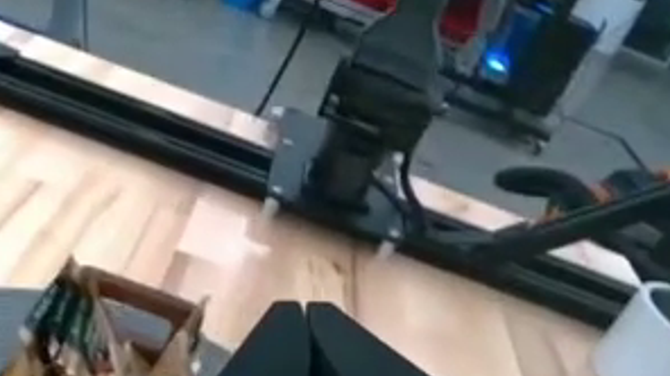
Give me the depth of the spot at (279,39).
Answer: About 162 inches from the camera.
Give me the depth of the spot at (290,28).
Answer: About 174 inches from the camera.
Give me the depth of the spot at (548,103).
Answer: About 161 inches from the camera.
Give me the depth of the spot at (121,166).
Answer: About 24 inches from the camera.
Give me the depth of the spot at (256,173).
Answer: About 26 inches from the camera.
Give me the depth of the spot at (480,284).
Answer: About 27 inches from the camera.
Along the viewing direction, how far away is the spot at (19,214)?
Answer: Estimated at 19 inches.
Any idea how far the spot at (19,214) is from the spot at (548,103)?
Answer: The distance is about 152 inches.
